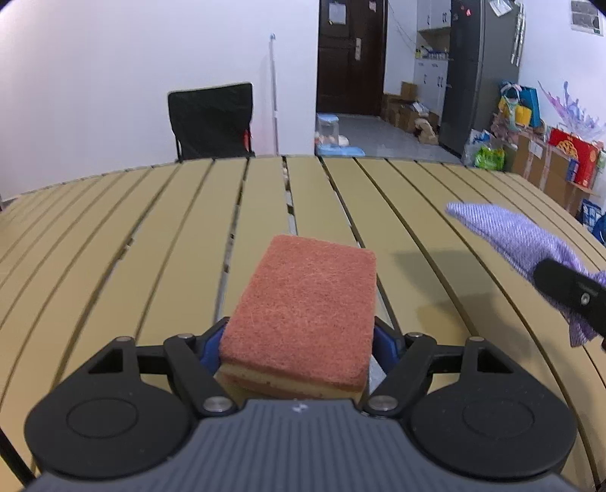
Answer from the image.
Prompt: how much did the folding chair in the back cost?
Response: i can't tell the chair's price from a photo.

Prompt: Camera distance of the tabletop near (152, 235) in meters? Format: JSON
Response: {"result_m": 0.27}

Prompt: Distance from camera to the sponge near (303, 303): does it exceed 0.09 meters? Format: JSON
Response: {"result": true}

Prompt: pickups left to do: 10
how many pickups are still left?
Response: there are 10 pickups left.

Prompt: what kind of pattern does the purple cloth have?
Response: thin light and dark stripes

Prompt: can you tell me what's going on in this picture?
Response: a black gripper is at a slatted table with a reddish spongy block between its fingers, a purple cloth off to the right, and a room with a chair, a door and boxes behind.

